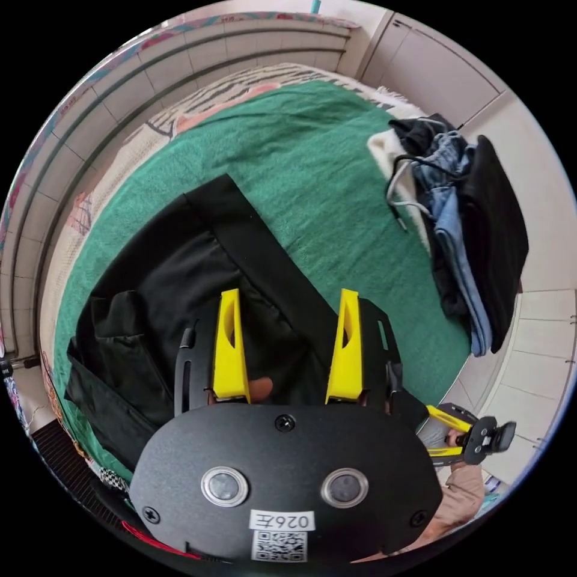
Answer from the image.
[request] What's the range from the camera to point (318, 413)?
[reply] Maybe 1.9 inches.
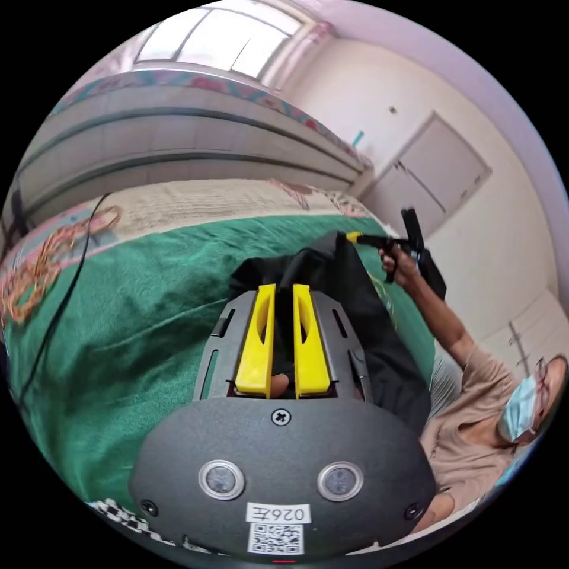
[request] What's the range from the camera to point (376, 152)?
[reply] Maybe 71.4 inches.
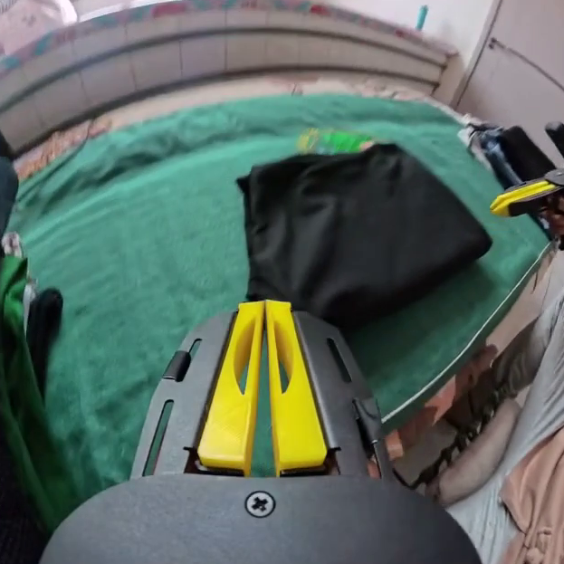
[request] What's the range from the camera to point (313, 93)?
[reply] Maybe 31.5 inches.
